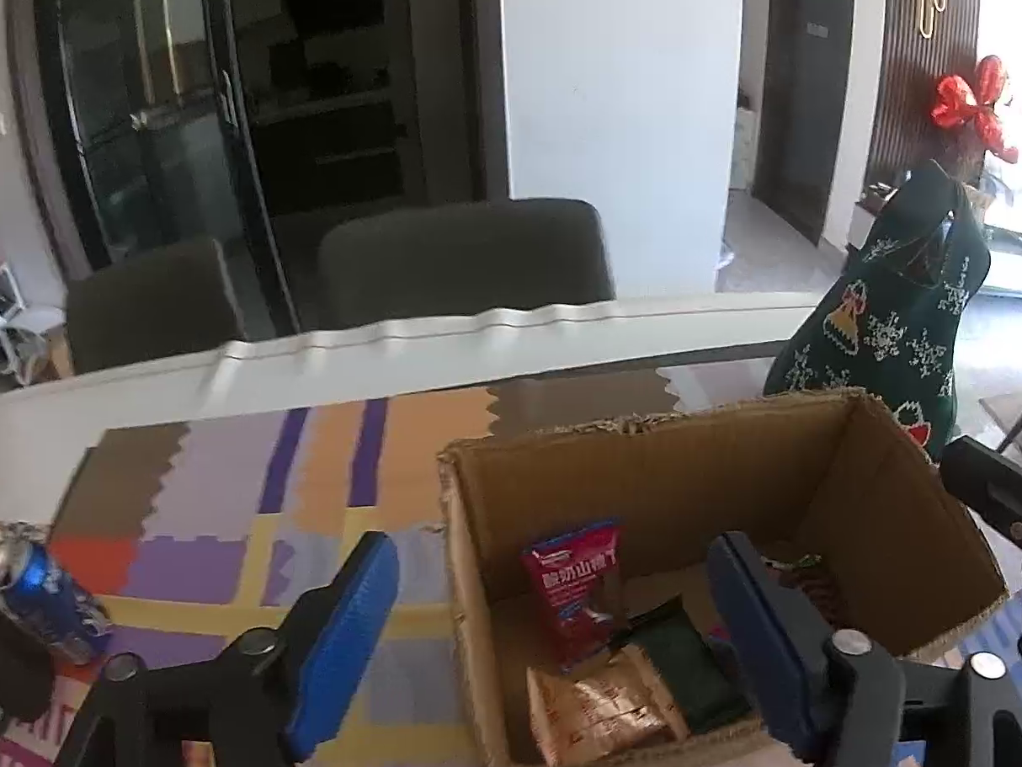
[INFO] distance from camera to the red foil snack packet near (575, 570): 11.0in
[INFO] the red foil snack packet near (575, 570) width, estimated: 1.8in
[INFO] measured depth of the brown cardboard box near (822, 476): 11.7in
